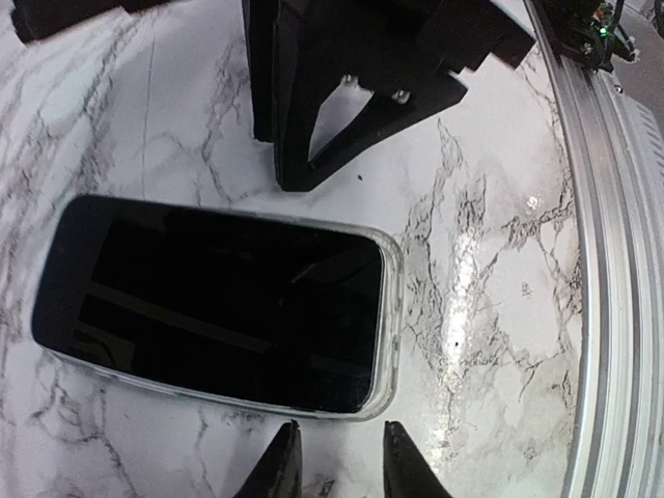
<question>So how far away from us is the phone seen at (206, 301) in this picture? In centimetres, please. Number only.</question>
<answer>12.2</answer>
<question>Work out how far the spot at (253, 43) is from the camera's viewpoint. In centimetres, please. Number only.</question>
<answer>12.2</answer>
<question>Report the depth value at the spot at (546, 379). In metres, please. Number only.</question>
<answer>0.133</answer>
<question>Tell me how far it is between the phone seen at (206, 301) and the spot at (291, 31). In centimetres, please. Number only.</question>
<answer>9.4</answer>
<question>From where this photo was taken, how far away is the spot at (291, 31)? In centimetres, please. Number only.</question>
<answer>8.2</answer>
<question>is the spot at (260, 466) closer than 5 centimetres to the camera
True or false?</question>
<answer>False.</answer>
